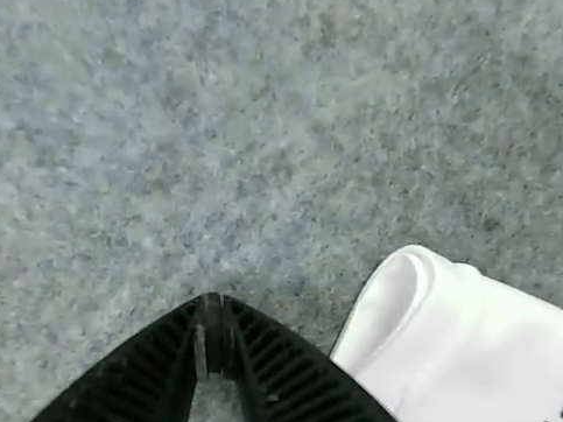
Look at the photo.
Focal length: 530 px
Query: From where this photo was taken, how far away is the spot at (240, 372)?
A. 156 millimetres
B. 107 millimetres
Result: B.
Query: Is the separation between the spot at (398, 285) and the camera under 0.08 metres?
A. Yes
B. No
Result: B.
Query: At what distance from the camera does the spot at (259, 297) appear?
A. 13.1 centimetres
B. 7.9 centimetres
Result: A.
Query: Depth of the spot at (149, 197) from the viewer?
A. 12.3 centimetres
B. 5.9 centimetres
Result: A.
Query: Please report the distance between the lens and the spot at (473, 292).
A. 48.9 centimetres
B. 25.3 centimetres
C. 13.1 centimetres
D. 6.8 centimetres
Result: C.
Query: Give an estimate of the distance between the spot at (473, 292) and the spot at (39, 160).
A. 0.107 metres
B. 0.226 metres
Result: A.
